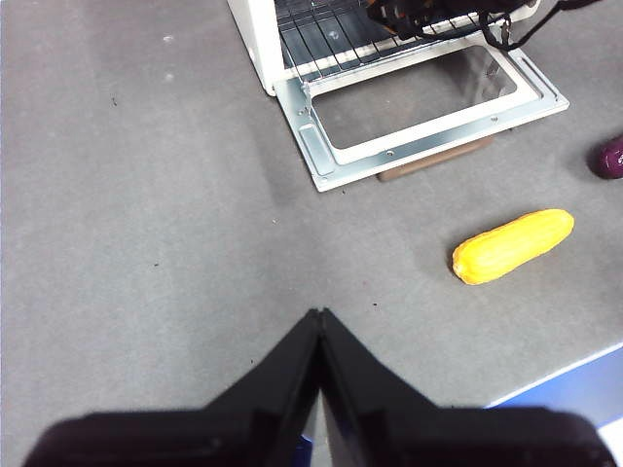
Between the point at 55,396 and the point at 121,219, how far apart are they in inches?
7.46

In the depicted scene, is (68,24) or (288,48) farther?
(68,24)

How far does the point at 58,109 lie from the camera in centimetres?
57.3

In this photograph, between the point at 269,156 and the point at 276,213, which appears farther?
the point at 269,156

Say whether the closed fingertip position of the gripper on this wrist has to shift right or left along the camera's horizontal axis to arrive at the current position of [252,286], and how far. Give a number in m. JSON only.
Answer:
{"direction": "left", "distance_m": 0.069}

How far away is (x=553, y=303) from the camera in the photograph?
0.434 m

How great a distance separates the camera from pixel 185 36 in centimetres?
62.1

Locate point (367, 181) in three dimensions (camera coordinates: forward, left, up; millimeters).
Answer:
(504, -56, 60)

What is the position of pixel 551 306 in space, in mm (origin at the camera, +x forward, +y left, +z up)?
(432, -226, -71)

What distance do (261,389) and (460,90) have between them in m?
0.548

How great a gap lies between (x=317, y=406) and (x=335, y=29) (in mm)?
457

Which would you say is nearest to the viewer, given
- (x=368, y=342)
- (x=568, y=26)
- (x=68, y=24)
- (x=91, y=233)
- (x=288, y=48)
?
(x=368, y=342)

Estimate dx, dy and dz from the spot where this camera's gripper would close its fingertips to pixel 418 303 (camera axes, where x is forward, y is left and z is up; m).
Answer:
(0.317, -0.098, -0.039)

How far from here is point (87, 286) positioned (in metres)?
0.464

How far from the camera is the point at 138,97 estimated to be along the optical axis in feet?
1.888

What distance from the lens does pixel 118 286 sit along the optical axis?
0.463m

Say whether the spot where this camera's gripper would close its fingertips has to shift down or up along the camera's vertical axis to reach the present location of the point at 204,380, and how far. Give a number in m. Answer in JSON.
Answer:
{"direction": "down", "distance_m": 0.109}

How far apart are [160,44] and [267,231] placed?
0.335 meters

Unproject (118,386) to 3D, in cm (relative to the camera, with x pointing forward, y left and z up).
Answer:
(41.9, 18.9, -14.4)

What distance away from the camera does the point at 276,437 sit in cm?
7.1

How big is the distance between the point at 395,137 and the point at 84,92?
0.415m

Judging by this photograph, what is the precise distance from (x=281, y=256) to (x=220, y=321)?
0.299 ft

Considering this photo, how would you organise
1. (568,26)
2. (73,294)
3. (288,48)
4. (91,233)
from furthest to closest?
(568,26) → (288,48) → (91,233) → (73,294)

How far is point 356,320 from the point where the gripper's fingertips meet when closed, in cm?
31.9

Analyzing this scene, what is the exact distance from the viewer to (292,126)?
0.485 m

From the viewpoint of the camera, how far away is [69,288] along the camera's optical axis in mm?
465

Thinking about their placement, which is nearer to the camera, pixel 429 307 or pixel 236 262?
pixel 429 307
